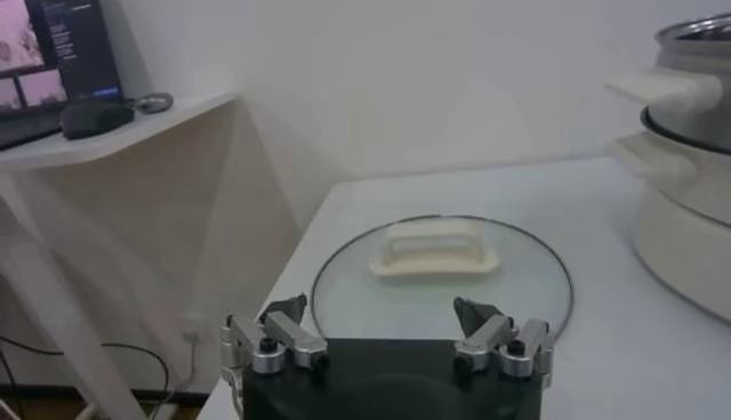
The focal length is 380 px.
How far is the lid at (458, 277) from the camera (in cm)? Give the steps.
True size ≈ 28.6 cm
Opposite edges: (318, 277), (569, 277)
Size in the image = 569 - 318 = 251 px
Depth = focal length × true size / size in the image = 380 × 28.6 / 251 = 43.3 cm
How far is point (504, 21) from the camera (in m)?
0.583
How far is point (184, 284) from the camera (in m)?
1.010
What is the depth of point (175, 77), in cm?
73.1
